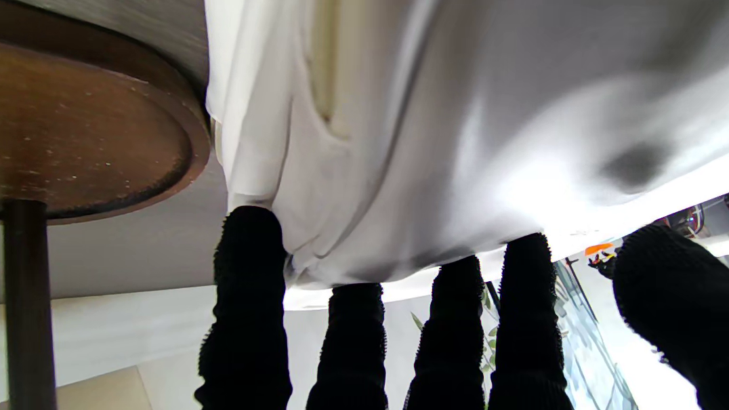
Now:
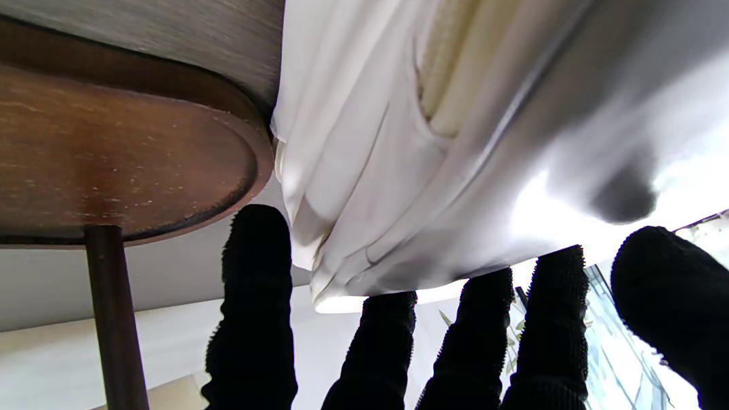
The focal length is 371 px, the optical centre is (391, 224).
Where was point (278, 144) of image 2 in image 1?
[216, 124]
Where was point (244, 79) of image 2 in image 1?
[170, 49]
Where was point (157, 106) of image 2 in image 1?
[63, 70]
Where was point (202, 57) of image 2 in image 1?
[119, 21]
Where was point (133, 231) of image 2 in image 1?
[60, 208]
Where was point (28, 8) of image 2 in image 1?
out of view
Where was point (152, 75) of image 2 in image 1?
[57, 35]
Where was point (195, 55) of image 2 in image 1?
[111, 18]
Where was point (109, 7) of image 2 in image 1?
out of view
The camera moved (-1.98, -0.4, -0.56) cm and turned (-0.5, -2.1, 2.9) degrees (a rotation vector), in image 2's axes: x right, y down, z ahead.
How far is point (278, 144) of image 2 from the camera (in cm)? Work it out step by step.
Match in image 1: (216, 124)
Lens distortion: small
Corrected for the turn = (216, 124) rotated by (0.5, 2.1, -2.9) degrees = (227, 131)
Shift in x = 227 - 278 = -51 px
Pixels from centre = 227 - 391 = -164 px
Depth = (focal length × move right - pixels from centre × move ahead) / shift = (371 × (-1.98) - (-164) × (-0.56)) / (-51) = (-734.58 - 91.84) / (-51) = -826.42 / (-51) = 16.2 cm
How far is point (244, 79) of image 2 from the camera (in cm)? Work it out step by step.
Match in image 1: (170, 49)
Lens distortion: small
Corrected for the turn = (170, 49) rotated by (0.5, 2.1, -2.9) degrees = (179, 60)
Shift in x = 179 - 244 = -65 px
Pixels from centre = 179 - 391 = -212 px
Depth = (focal length × move right - pixels from centre × move ahead) / shift = (371 × (-1.98) - (-212) × (-0.56)) / (-65) = (-734.58 - 118.72) / (-65) = -853.3 / (-65) = 13.1 cm
